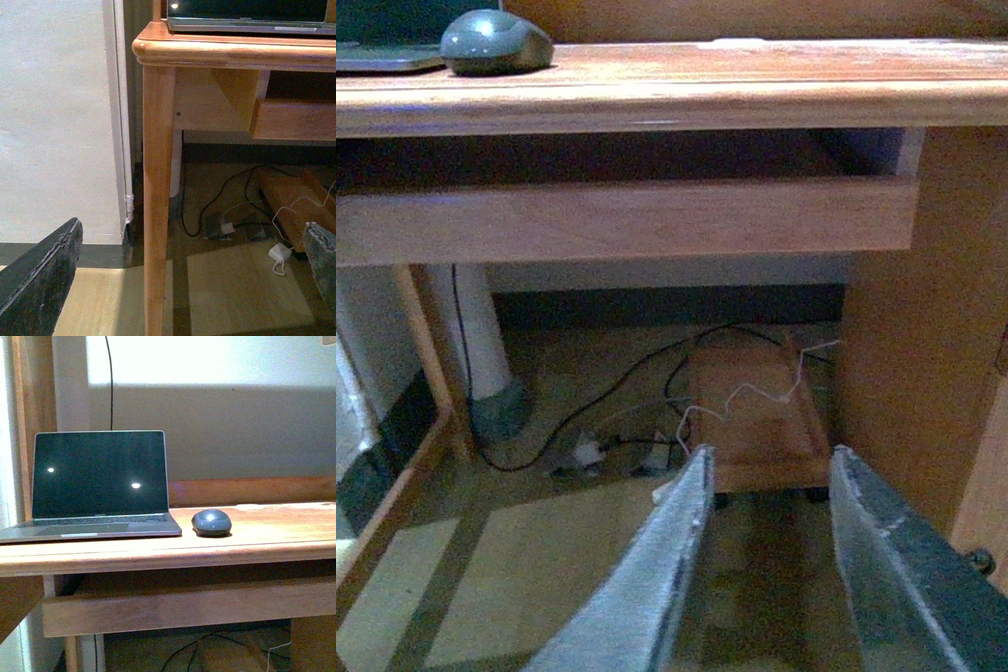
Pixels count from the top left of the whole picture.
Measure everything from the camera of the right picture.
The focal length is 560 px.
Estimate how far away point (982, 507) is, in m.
0.544
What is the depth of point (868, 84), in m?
0.329
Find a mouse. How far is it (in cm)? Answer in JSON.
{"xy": [496, 39], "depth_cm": 37.7}
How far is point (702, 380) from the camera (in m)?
1.192
